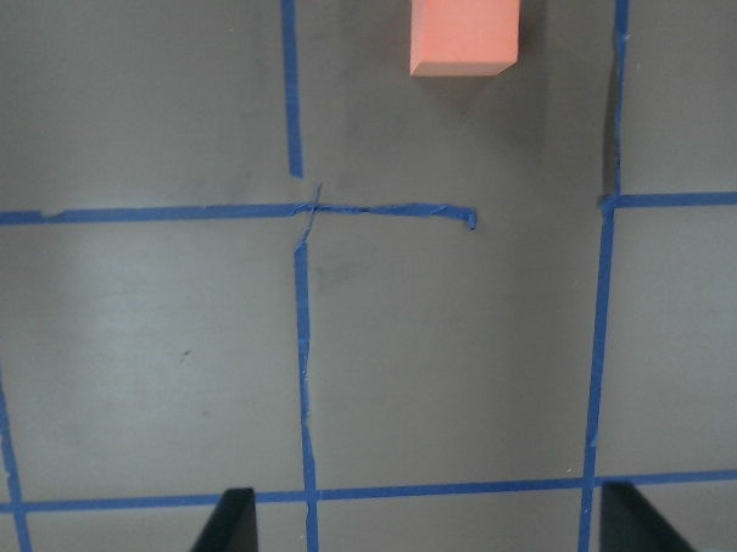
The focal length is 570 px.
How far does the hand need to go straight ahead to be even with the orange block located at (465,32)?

211 millimeters

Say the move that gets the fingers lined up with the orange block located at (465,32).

Right by 37 millimeters, then up by 199 millimeters

